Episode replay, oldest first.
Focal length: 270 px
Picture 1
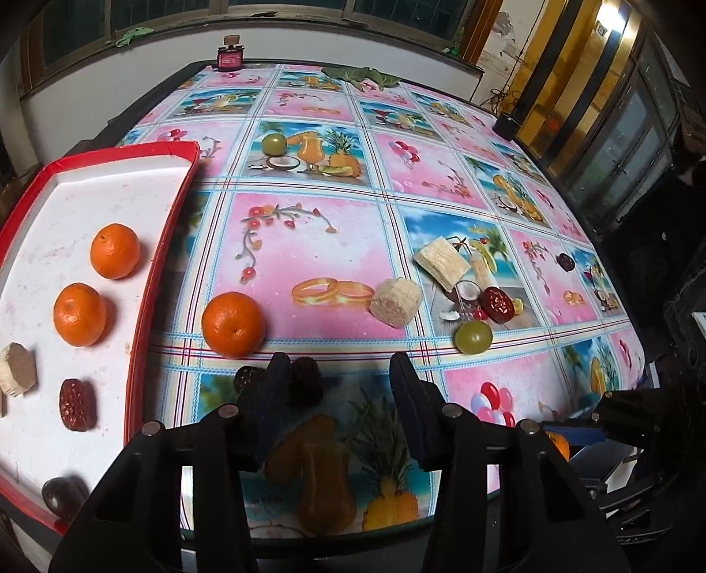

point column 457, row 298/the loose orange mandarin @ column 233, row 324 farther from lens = point column 457, row 298
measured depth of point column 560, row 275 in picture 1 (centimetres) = 25.7
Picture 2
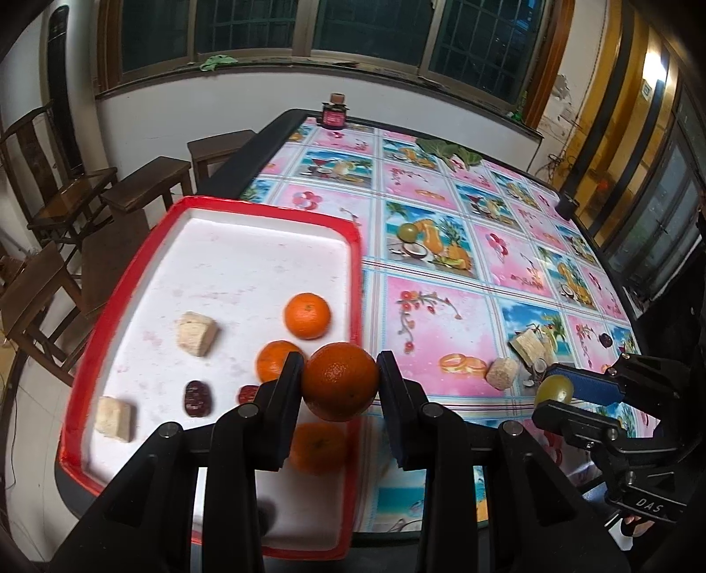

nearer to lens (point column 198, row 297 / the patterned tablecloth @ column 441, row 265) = point column 198, row 297
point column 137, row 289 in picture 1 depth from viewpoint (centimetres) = 13.9
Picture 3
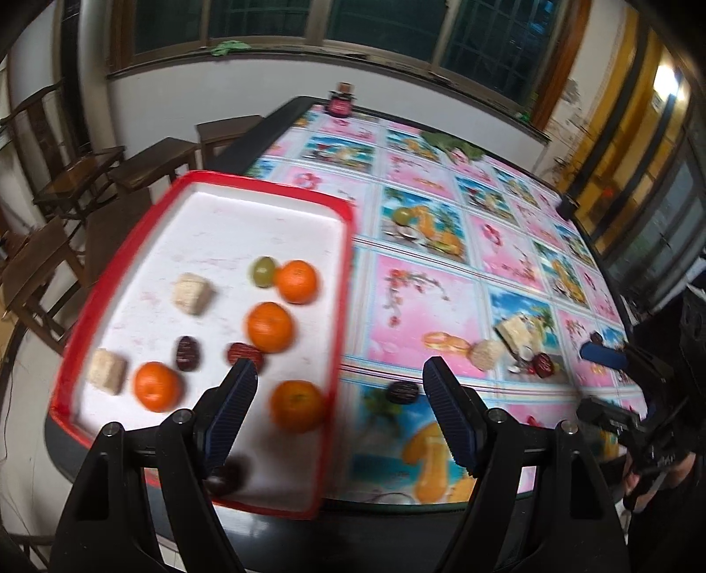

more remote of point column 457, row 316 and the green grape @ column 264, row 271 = point column 457, row 316
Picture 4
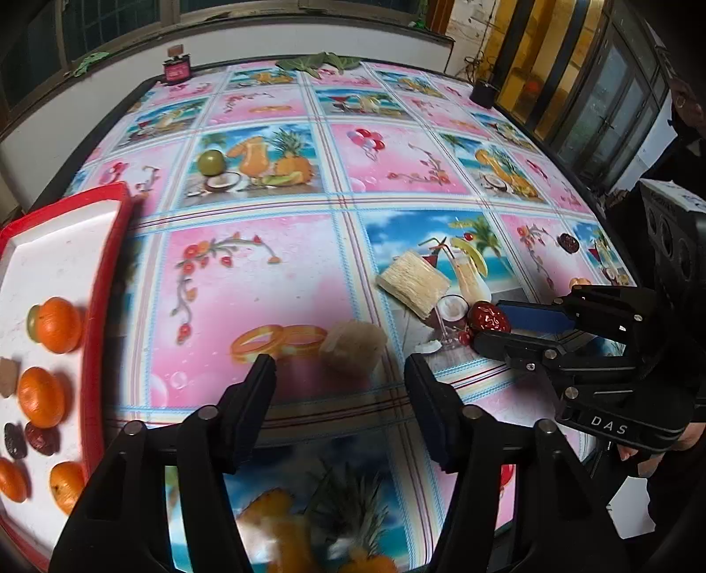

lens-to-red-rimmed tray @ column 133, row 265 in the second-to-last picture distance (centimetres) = 20.4
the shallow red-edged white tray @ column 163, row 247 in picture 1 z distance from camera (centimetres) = 13.9
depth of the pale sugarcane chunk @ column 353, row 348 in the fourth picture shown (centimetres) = 12.3
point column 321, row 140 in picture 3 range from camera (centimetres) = 46.3
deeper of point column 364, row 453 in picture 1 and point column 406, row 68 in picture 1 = point column 406, row 68 in picture 1
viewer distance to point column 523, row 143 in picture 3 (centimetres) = 113.4
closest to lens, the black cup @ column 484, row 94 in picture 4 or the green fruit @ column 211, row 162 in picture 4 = green fruit
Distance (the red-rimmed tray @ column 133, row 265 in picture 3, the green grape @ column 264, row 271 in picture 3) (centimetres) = 13.6
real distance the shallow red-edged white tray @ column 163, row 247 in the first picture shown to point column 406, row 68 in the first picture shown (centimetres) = 147.9
